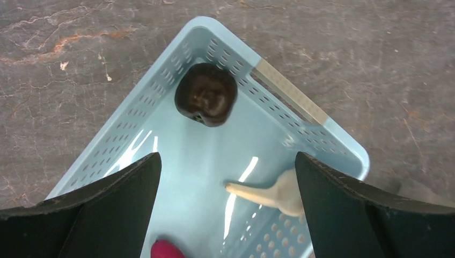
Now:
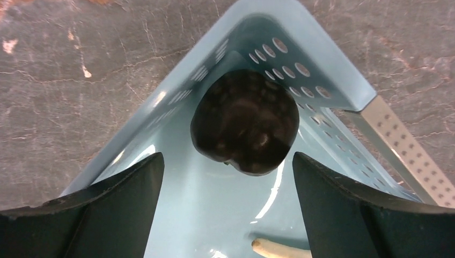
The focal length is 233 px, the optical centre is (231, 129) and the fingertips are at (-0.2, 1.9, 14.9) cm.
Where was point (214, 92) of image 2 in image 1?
[186, 76]
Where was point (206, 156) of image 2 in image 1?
[185, 110]
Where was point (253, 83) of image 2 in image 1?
[208, 67]
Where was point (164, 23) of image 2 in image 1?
[155, 45]
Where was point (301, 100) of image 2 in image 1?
[237, 77]
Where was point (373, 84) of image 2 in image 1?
[290, 71]
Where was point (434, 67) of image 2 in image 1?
[327, 58]
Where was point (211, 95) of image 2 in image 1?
[184, 78]
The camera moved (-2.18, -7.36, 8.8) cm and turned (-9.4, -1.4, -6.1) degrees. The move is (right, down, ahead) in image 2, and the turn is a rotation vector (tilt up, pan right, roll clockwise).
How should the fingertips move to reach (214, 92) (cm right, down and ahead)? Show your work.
Match in image 1: (186, 76)
Lens distortion: small
Without the rotation = (186, 76) rotated by (9.4, 1.4, 6.1) degrees = (198, 30)
Disparity in y = 30 - 92 = -62 px
Pixels from centre = 30 - 129 = -99 px
Depth = (focal length * move down - pixels from centre * move ahead) / disparity = (233 * (-7.36) - (-99) * 8.8) / (-62) = (-1714.88 - (-871.2)) / (-62) = -843.68 / (-62) = 13.6 cm
Right of the camera = (x - centre x) * depth / focal length = (214 - 231) * 13.6 / 233 = -1.0 cm
Down from the camera = (y - centre y) * depth / focal length = (92 - 129) * 13.6 / 233 = -2.2 cm
Offset = (right, down, depth) - fingertips = (-1.0, -2.2, 13.6) - (-0.2, 1.9, 14.9) = (-0.8, -4.1, -1.3) cm
Between the fingers? no
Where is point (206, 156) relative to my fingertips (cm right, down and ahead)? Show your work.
Match in image 1: (185, 110)
Lens distortion: small
Without the rotation = (185, 110) rotated by (9.4, 1.4, 6.1) degrees = (194, 66)
Disparity in y = 66 - 156 = -90 px
Pixels from centre = 66 - 129 = -63 px
Depth = (focal length * move down - pixels from centre * move ahead) / disparity = (233 * (-7.36) - (-63) * 8.8) / (-90) = (-1714.88 - (-554.4)) / (-90) = -1160.48 / (-90) = 12.9 cm
Right of the camera = (x - centre x) * depth / focal length = (206 - 231) * 12.9 / 233 = -1.4 cm
Down from the camera = (y - centre y) * depth / focal length = (156 - 129) * 12.9 / 233 = 1.5 cm
Offset = (right, down, depth) - fingertips = (-1.4, 1.5, 12.9) - (-0.2, 1.9, 14.9) = (-1.2, -0.4, -2.0) cm
Between the fingers? no
